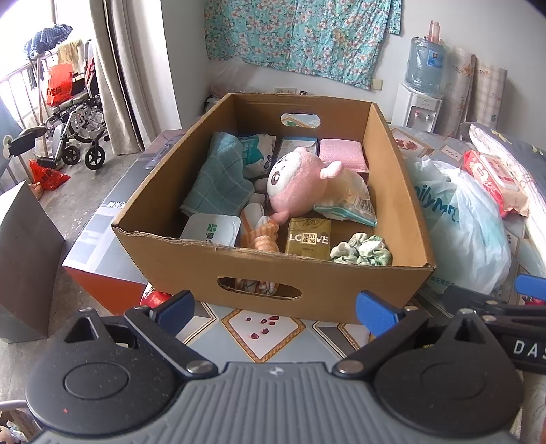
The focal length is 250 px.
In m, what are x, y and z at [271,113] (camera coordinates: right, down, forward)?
(-0.009, -0.241, 0.474)

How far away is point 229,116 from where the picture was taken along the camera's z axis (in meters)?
0.46

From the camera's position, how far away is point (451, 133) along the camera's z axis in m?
1.53

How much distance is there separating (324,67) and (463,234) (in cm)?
177.2

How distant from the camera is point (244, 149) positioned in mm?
411

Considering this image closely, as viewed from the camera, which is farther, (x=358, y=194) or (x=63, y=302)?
(x=63, y=302)

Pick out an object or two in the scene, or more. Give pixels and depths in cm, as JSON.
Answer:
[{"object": "cardboard box", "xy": [273, 269], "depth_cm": 20.3}, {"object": "pink plush toy", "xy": [295, 182], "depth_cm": 32.5}]

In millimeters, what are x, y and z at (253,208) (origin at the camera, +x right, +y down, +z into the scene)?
(-30, -34, 344)

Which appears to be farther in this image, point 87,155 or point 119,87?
point 87,155

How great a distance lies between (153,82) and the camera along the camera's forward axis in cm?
121.9

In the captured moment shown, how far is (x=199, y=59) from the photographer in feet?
4.77

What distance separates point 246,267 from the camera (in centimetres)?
20.7

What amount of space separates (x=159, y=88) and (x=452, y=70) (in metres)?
1.99

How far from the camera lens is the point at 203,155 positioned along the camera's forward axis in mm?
375

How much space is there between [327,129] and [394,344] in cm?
48.0

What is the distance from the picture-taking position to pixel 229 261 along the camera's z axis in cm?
20.5

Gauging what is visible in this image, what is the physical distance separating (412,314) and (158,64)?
1633 millimetres

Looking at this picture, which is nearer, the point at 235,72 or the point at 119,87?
the point at 119,87
